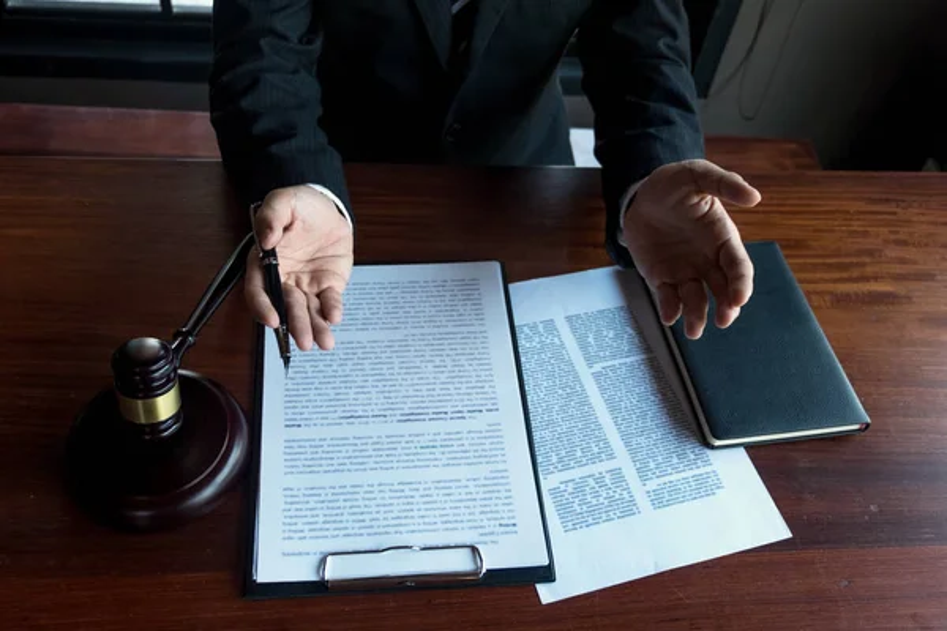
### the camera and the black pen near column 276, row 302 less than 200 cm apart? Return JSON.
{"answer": true}

